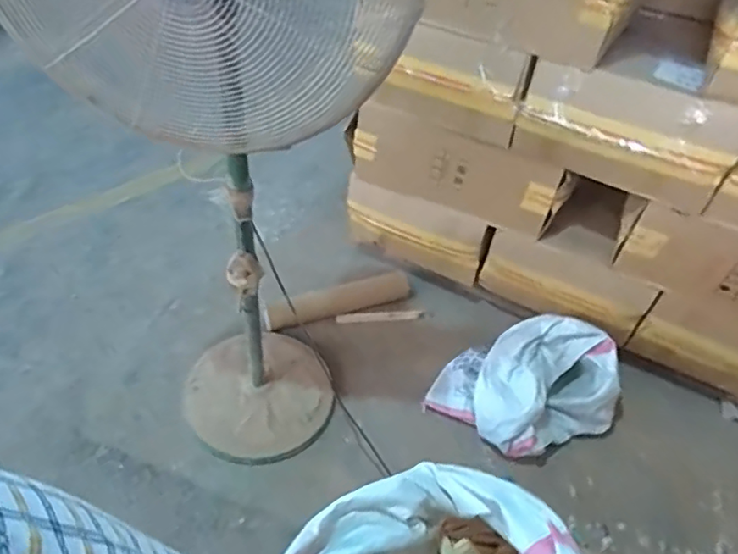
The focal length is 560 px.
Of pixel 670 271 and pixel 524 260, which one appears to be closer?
pixel 670 271

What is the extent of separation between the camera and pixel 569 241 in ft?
5.082

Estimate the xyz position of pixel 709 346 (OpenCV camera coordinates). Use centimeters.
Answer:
(87.5, 18.4, 150.8)

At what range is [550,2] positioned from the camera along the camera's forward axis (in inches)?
48.24

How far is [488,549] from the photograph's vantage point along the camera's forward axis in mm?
798

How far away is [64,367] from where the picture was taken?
1.543 metres

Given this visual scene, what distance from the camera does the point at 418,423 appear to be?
1548 millimetres

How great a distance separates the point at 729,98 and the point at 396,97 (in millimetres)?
728

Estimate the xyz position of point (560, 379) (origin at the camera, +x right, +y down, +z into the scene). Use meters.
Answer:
(0.502, 0.275, 1.511)

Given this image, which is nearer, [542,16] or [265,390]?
[542,16]

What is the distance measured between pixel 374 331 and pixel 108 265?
94.1cm

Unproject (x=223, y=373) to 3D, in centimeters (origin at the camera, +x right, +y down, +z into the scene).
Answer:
(-41.1, 27.0, 153.5)

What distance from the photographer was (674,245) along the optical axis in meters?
1.385

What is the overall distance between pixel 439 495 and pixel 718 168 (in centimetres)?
93.3

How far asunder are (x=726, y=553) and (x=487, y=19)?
53.41 inches

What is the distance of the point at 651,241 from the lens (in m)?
1.414

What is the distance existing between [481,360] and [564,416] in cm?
25.3

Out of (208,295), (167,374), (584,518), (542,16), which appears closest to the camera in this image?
(542,16)

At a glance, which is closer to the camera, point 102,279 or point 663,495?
point 663,495

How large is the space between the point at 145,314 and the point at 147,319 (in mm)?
25

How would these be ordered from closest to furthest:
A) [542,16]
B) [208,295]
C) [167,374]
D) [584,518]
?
[542,16], [584,518], [167,374], [208,295]

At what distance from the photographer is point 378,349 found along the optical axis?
1.754 meters

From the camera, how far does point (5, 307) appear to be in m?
1.691
